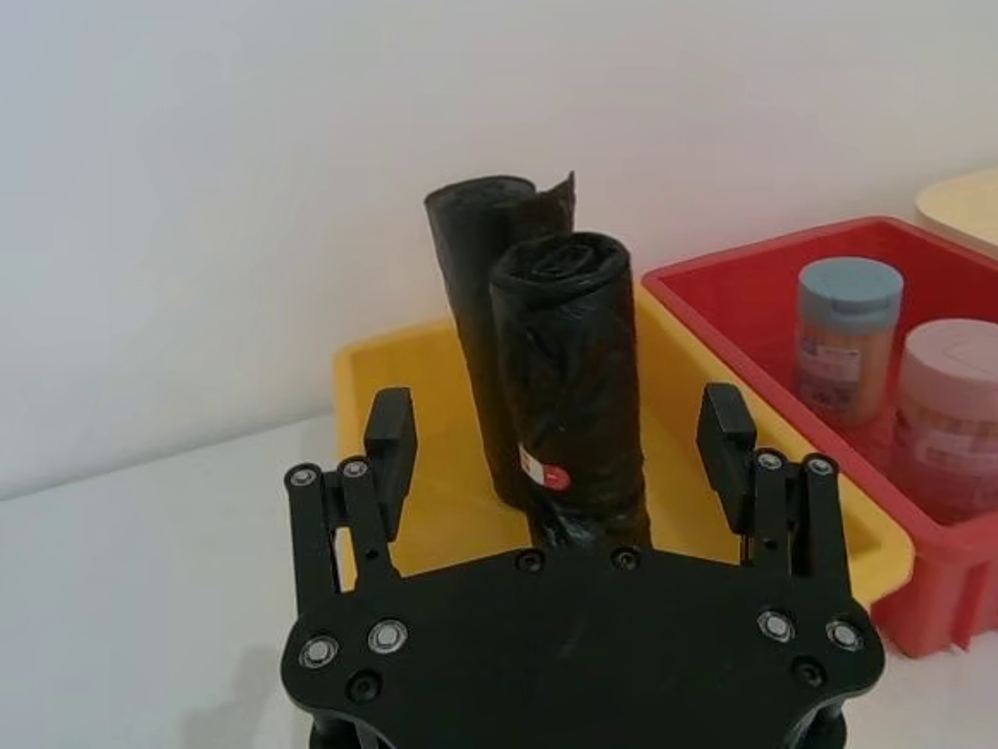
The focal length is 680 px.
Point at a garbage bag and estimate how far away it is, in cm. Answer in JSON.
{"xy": [560, 288], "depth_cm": 19.7}
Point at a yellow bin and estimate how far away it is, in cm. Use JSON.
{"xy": [453, 520], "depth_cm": 34.8}
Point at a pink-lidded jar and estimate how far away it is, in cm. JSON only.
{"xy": [969, 374], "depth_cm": 26.5}
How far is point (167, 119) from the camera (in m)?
0.364
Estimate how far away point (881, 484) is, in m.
0.237
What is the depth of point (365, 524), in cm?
13.6
